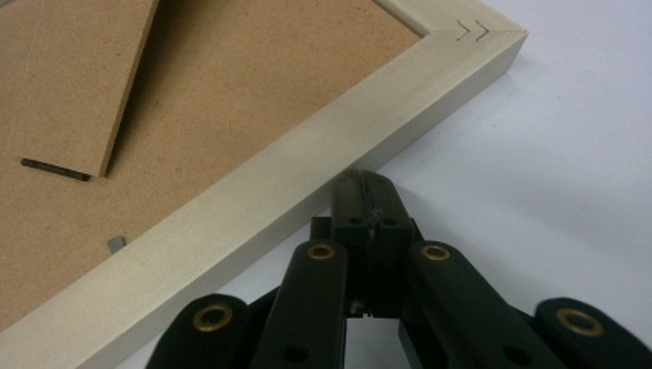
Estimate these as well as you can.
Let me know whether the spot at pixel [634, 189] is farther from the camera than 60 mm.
Yes
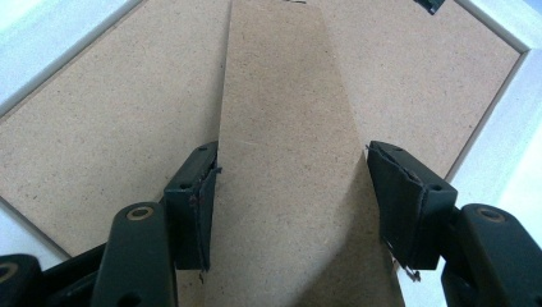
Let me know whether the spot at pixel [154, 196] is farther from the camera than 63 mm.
Yes
